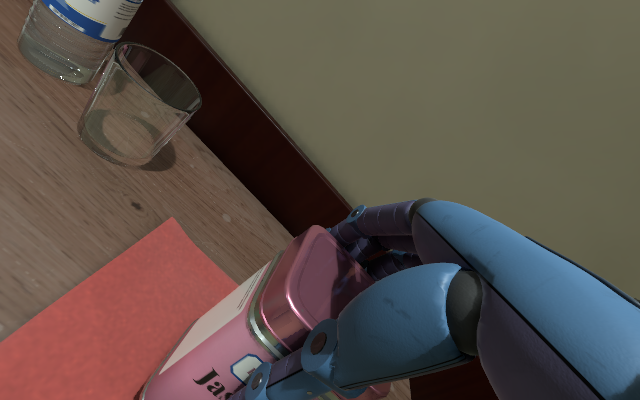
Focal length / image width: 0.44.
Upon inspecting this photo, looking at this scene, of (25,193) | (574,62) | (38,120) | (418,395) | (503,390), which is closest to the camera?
(503,390)

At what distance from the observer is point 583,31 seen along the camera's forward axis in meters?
0.314

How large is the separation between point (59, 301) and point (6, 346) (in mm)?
33

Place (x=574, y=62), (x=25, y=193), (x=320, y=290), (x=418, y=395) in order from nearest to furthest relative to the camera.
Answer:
1. (x=320, y=290)
2. (x=25, y=193)
3. (x=574, y=62)
4. (x=418, y=395)

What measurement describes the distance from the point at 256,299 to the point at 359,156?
0.301 m

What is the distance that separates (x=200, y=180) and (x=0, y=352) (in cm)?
23.9

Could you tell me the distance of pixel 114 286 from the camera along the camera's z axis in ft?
0.727

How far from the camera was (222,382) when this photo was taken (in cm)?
14.3

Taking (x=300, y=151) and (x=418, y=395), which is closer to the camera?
(x=300, y=151)

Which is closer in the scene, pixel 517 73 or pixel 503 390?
pixel 503 390

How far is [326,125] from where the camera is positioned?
0.401 m

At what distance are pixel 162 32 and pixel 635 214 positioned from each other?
65.2cm

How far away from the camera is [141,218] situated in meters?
0.277

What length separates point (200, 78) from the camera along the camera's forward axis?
0.390 meters

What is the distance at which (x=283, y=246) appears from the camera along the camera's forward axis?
1.396ft

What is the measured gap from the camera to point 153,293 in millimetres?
242

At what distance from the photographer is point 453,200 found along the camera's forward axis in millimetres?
412

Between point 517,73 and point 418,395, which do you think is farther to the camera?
point 418,395

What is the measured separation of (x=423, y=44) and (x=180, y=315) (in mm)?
381

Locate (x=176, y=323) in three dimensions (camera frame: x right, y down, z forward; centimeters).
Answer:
(-11.8, 10.2, 24.2)

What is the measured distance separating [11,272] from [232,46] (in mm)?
325

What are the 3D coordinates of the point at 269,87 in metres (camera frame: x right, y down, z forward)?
(-0.068, -0.151, 0.394)

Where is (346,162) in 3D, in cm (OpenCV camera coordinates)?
(3.8, -5.3, 41.7)
